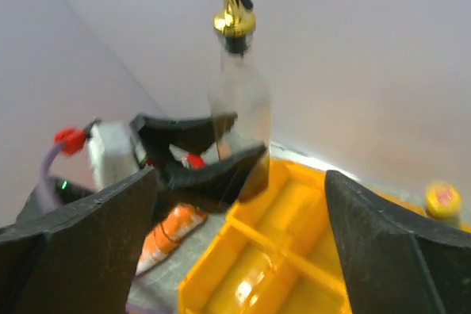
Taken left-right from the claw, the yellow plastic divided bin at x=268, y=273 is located 1.2in right.
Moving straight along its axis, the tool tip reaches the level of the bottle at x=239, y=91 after 5.5in.
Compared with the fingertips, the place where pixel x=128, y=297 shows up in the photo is lower.
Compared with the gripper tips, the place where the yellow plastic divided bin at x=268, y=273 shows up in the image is lower.
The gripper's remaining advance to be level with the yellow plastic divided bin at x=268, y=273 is 2.3in.
